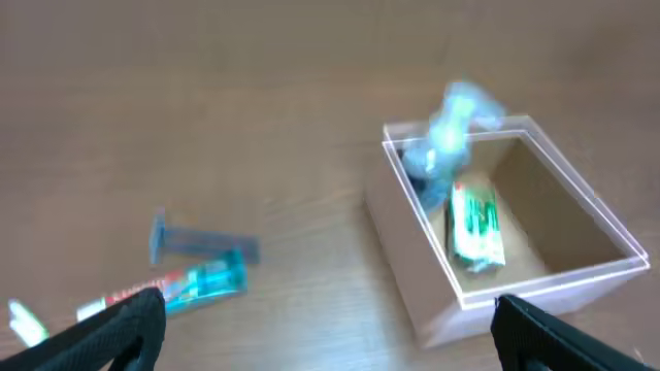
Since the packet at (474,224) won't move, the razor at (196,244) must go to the right in the image to meet it.
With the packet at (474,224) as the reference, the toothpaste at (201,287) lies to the left in the picture.
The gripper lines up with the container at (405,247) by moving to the right.
